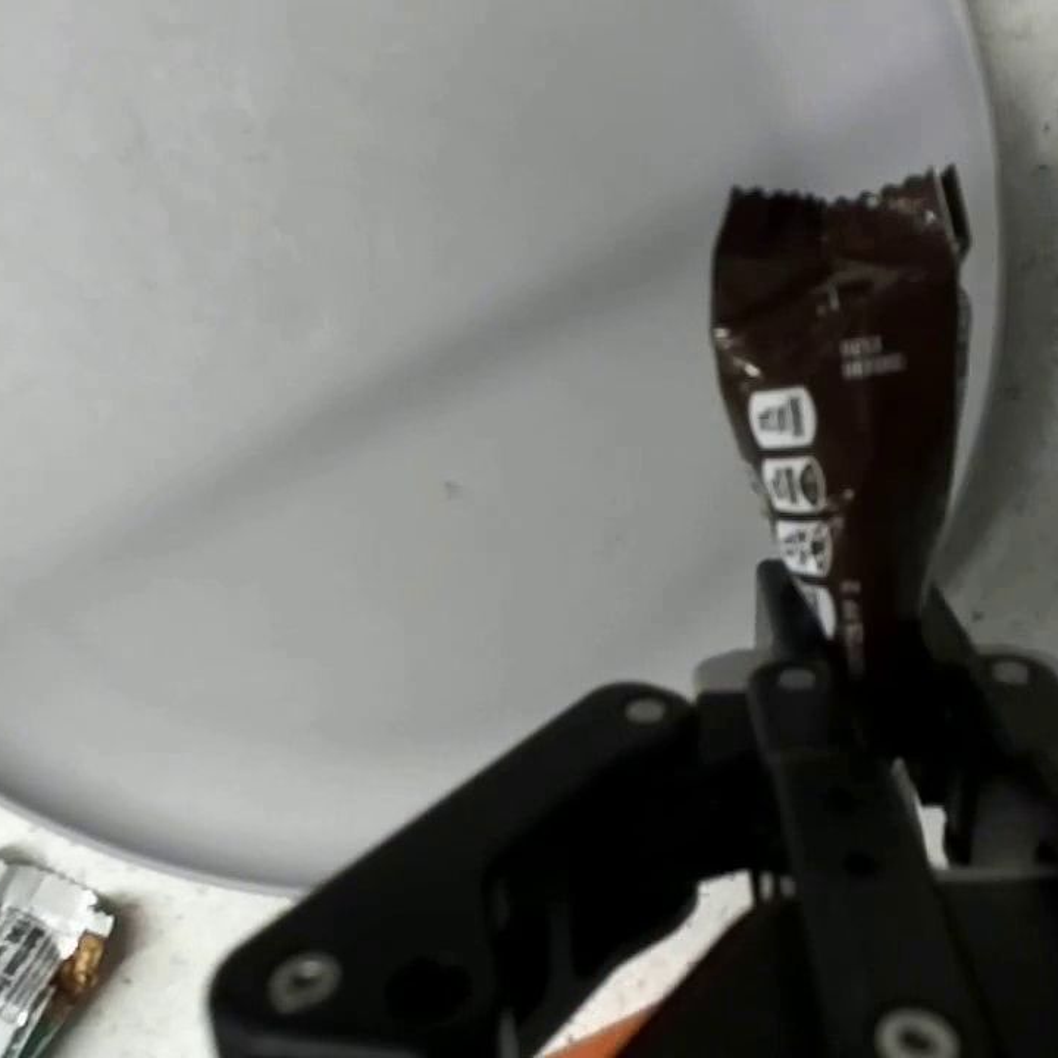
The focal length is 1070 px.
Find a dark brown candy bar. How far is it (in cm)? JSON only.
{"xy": [838, 303], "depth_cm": 11.8}
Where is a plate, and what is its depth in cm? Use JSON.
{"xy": [224, 472], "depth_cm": 22.6}
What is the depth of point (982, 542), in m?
0.23
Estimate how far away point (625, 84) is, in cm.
19.7
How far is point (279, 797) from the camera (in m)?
0.25
